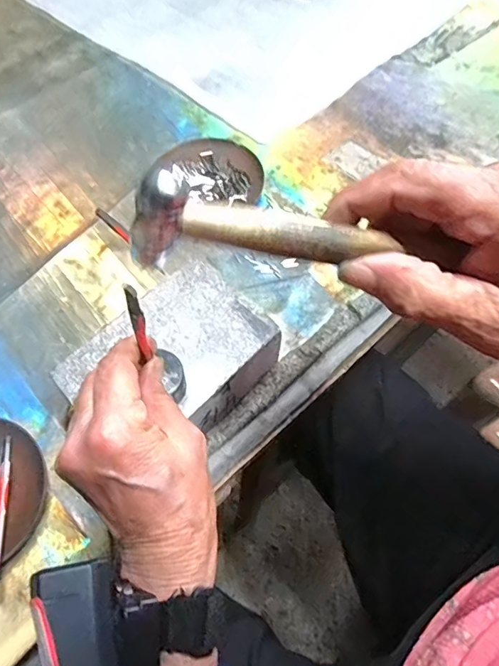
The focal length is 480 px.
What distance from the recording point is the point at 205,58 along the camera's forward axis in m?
0.600

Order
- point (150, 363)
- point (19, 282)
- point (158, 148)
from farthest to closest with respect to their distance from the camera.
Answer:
point (158, 148) > point (19, 282) > point (150, 363)

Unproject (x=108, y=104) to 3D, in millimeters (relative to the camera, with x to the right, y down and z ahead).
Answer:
(-175, -278, 569)

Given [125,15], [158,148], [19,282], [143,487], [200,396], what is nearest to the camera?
[143,487]

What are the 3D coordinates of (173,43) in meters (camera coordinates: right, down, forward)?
(-0.102, -0.378, 0.622)

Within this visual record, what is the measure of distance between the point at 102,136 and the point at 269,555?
70.7 cm

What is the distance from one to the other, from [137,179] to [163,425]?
34.1 centimetres

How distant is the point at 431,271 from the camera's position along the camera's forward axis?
18.8 cm

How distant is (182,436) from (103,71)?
0.551 metres

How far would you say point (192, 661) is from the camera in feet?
0.672

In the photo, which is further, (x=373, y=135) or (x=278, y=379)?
(x=373, y=135)

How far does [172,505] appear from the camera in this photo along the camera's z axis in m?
0.215

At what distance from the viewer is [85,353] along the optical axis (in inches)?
13.08

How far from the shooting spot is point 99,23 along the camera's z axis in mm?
655

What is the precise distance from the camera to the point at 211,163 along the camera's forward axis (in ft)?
1.663

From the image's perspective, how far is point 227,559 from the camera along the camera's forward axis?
814mm

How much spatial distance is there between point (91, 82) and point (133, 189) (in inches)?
8.13

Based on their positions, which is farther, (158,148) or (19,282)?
(158,148)

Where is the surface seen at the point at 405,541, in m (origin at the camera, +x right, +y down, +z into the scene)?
(0.128, 0.177, 0.418)

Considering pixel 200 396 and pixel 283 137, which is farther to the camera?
pixel 283 137

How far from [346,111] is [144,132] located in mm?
231

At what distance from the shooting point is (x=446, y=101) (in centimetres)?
57.5
